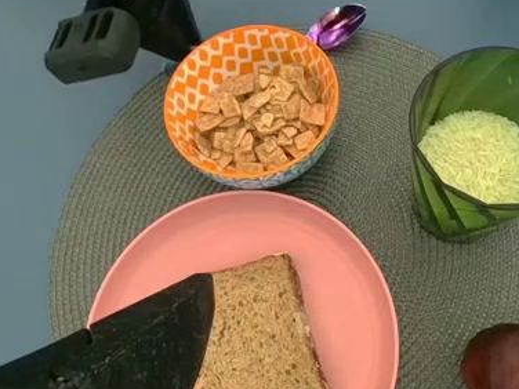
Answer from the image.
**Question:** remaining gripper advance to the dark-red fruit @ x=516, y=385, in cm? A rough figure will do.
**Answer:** Approx. 8 cm.

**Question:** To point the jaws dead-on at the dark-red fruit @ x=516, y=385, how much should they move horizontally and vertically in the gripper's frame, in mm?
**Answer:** Right 83 mm and down 98 mm.

